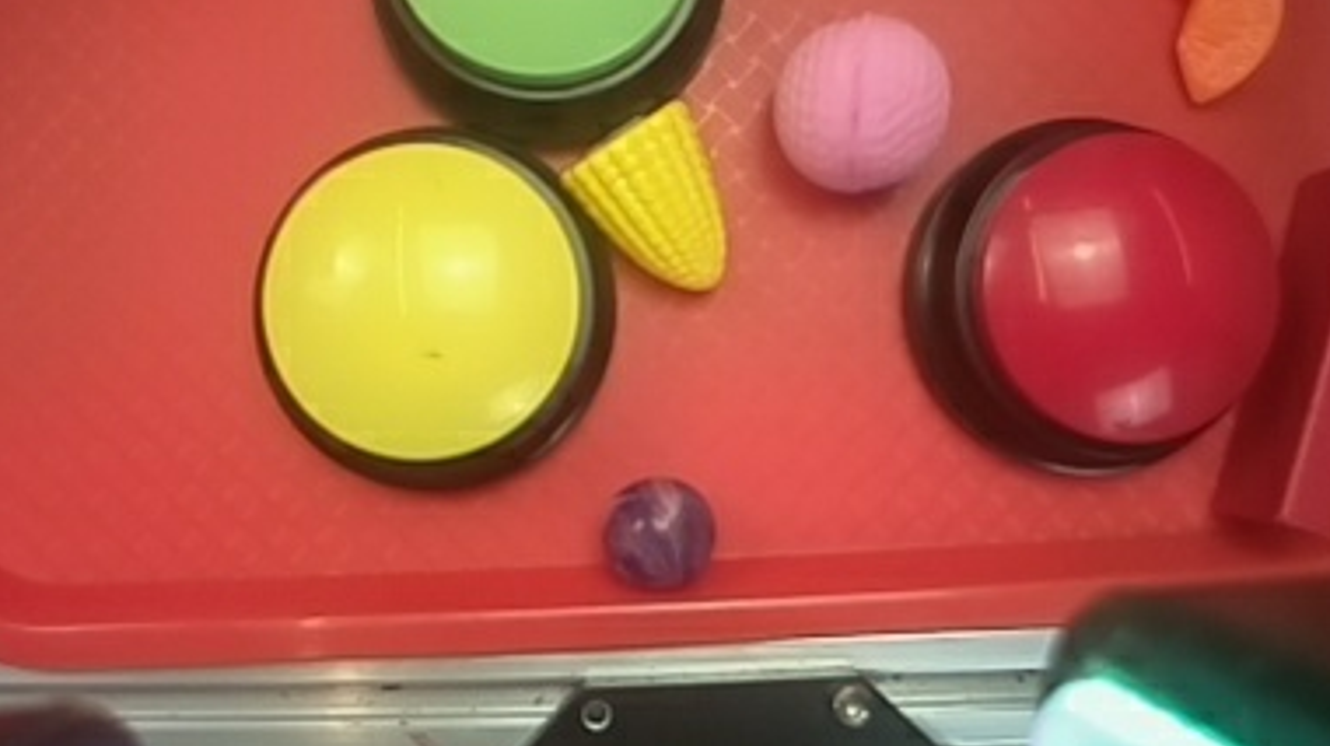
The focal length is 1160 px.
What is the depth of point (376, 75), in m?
0.292
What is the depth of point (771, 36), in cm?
29.5
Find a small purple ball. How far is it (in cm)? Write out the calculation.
Position in the image: (663, 520)
Edge pixels: (605, 523), (712, 544)
Size in pixels = √((712 - 605)² + (544 - 523)²) = 109 px
Physical size ≈ 2.5 cm
Depth = focal length × physical size / size in pixels = 1160 × 2.5 / 109 = 26.6 cm
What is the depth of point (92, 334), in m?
0.287
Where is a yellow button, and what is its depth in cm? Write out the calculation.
Position in the image: (421, 267)
Edge pixels: (260, 299), (589, 299)
Size in pixels = 589 - 260 = 329 px
Physical size ≈ 7.3 cm
Depth = focal length × physical size / size in pixels = 1160 × 7.3 / 329 = 25.7 cm
